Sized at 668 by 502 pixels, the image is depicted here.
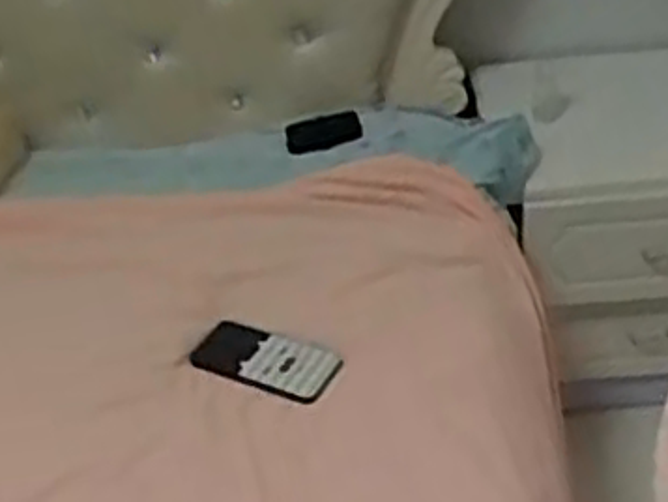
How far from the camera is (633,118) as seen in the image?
1611 mm

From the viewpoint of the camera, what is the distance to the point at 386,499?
1.029m

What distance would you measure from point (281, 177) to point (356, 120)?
0.123 meters

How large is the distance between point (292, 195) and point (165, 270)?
200mm

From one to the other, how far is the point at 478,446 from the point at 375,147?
0.483 metres

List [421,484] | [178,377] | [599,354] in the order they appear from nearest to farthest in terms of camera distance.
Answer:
1. [421,484]
2. [178,377]
3. [599,354]

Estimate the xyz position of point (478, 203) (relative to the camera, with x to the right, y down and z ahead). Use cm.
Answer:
(17.5, -5.8, 134.8)

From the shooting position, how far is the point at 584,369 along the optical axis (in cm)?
160.9

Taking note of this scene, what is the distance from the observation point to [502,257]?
4.572ft

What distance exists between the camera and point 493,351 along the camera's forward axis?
1.140 metres

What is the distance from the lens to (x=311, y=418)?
111.1cm

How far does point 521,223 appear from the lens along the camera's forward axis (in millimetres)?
1409

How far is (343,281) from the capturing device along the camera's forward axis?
1.203m

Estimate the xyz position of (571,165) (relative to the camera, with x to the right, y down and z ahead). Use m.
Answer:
(0.344, -0.123, 1.605)

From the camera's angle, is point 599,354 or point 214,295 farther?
point 599,354

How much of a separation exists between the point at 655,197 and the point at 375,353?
0.495 m

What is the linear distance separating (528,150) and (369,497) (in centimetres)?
55.8

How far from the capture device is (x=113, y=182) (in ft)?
4.798

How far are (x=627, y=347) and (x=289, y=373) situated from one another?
25.37 inches

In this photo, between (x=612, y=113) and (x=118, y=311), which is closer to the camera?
(x=118, y=311)

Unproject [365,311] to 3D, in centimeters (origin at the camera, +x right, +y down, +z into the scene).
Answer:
(3.4, 6.5, 119.0)

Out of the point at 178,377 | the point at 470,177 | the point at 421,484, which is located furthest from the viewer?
the point at 470,177

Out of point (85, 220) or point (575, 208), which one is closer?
point (85, 220)
